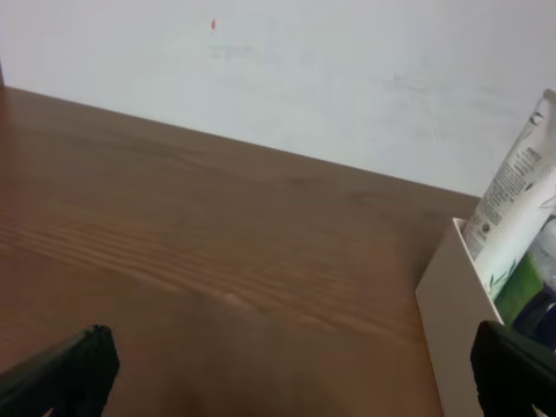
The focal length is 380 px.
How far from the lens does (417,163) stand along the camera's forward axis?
1.963ft

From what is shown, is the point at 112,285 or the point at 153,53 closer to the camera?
the point at 112,285

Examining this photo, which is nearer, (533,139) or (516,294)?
(533,139)

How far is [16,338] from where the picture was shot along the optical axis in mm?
262

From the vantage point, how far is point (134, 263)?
1.132 feet

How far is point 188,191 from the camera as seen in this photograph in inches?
18.28

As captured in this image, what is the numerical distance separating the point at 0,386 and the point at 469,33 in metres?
0.588

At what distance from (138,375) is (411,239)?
0.341 m

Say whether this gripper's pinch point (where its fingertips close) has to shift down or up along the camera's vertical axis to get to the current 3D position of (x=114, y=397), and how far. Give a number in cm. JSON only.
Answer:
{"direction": "down", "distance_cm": 8.7}

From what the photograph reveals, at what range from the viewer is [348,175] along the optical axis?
59.0 cm

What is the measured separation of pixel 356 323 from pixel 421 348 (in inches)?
2.28

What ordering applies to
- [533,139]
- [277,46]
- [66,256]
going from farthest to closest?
[277,46]
[66,256]
[533,139]

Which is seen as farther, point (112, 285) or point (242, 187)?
point (242, 187)

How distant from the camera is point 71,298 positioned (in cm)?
30.0

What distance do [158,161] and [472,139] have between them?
463 millimetres

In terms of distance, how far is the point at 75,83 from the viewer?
0.626 m

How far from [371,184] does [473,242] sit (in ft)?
0.942

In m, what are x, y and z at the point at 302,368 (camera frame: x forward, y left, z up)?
(0.281, -0.019, -0.120)

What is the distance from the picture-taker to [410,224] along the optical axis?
0.493 m

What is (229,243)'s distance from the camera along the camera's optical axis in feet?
1.292

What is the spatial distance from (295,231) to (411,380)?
7.84 inches

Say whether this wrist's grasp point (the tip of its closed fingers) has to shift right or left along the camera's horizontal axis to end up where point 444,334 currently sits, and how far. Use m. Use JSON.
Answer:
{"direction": "right", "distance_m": 0.131}

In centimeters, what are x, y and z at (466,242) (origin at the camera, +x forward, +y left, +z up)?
(30.4, -15.5, -2.8)

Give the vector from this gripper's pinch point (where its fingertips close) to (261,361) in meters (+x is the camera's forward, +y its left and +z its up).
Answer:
(0.185, 0.013, -0.081)

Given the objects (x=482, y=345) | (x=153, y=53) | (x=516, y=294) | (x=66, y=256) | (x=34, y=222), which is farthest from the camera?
(x=153, y=53)

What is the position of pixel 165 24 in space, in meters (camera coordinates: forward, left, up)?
(0.555, 0.166, 0.270)

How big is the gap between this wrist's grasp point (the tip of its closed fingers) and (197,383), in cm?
19.2
